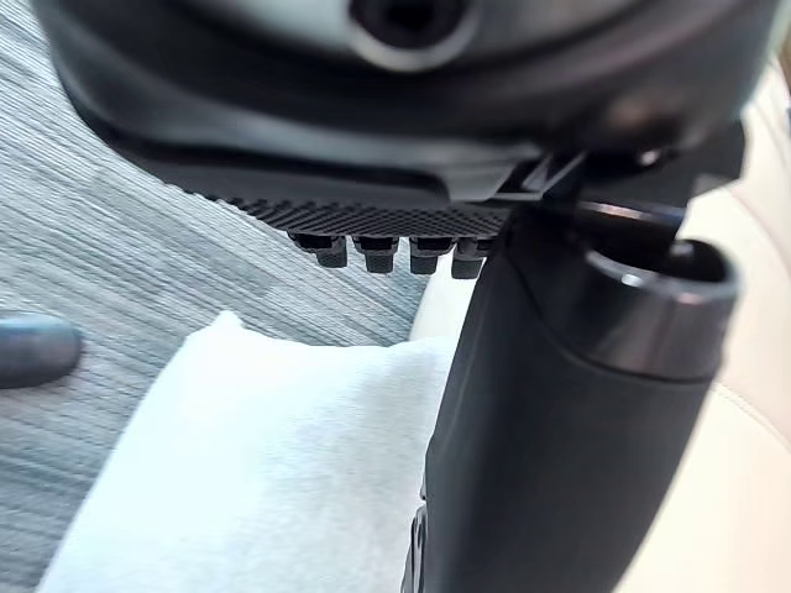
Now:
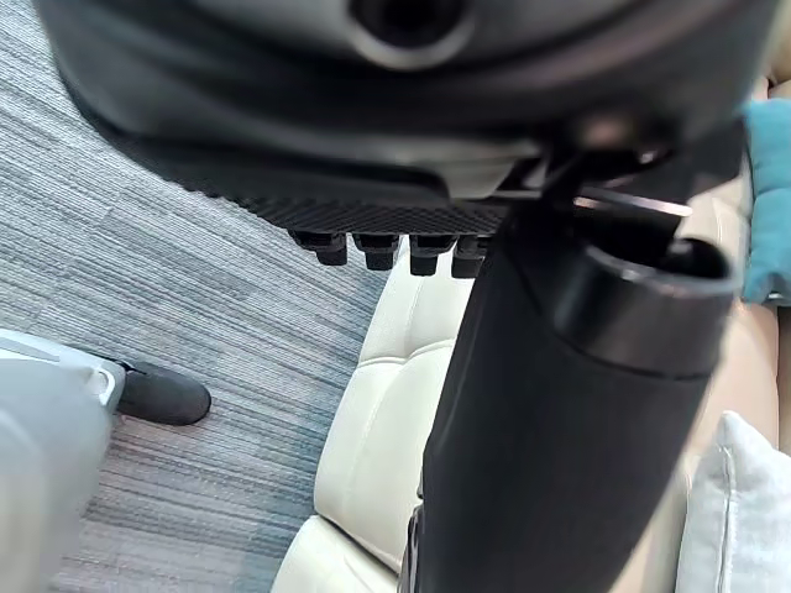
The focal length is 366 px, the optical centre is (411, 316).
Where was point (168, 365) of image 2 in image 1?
hidden
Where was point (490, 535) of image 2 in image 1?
on the gripper
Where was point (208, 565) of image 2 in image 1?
out of view
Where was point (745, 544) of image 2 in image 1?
out of view
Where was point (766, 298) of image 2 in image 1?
out of view
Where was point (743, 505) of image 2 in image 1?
out of view
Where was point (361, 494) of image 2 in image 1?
hidden
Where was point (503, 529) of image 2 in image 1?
on the gripper
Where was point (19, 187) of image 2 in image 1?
out of view
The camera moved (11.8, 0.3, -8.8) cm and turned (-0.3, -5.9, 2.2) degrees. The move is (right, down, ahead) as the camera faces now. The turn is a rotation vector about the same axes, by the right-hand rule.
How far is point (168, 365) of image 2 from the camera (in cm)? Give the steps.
Match in image 1: hidden, so can't triangulate
Depth by eye ≈ 50.1 cm
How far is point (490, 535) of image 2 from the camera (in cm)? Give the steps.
Match in image 1: it moves with the camera, so can't triangulate
Depth by eye ≈ 6.3 cm
